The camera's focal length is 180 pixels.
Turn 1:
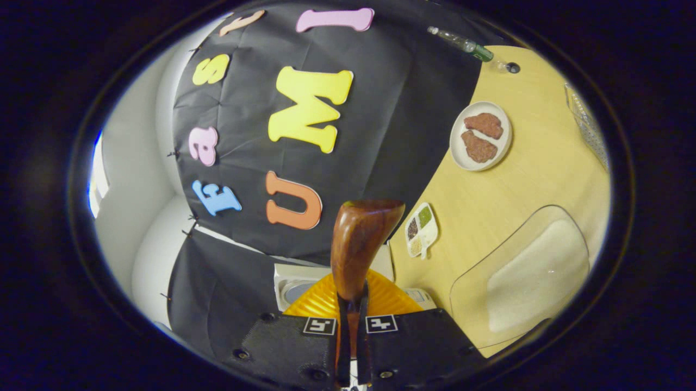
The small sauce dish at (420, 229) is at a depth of 0.527 meters.
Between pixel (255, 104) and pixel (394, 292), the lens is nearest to pixel (394, 292).
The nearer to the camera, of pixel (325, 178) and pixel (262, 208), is pixel (325, 178).
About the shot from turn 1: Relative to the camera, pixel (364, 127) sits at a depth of 0.553 meters.
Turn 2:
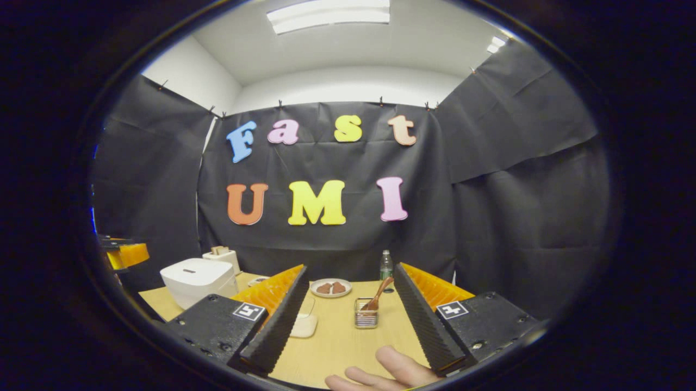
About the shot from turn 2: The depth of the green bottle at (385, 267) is 0.742 meters.
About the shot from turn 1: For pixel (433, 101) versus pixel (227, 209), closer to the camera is pixel (433, 101).
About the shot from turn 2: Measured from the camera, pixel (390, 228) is 1.014 meters away.
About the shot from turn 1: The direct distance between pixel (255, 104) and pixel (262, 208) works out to 0.548 meters.
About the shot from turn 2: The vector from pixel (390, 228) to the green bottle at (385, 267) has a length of 0.326 meters.
